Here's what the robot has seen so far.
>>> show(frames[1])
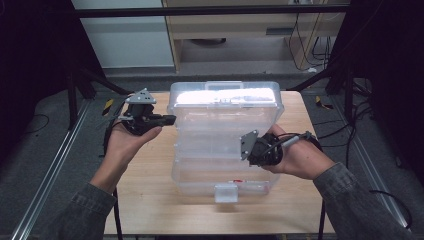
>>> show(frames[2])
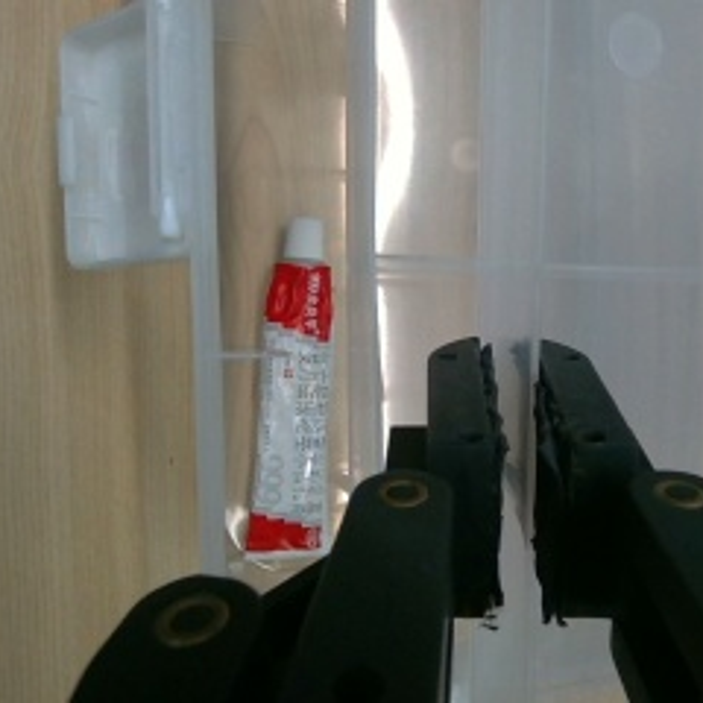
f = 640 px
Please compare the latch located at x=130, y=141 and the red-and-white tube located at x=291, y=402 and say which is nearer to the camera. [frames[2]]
latch
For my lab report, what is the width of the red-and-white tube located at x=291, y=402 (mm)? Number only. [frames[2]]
23
